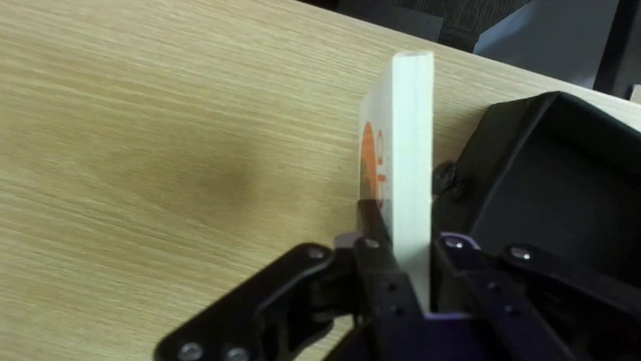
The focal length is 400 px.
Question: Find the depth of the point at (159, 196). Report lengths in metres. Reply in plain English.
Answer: From the viewpoint of this photo, the point at (159, 196) is 0.282 m away.

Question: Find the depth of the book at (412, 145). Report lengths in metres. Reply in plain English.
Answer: From the viewpoint of this photo, the book at (412, 145) is 0.133 m away.

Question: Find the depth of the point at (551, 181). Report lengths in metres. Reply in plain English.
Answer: From the viewpoint of this photo, the point at (551, 181) is 0.295 m away.

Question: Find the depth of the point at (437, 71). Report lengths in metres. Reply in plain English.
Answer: From the viewpoint of this photo, the point at (437, 71) is 0.286 m away.

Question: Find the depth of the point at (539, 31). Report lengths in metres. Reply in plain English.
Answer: From the viewpoint of this photo, the point at (539, 31) is 0.766 m away.

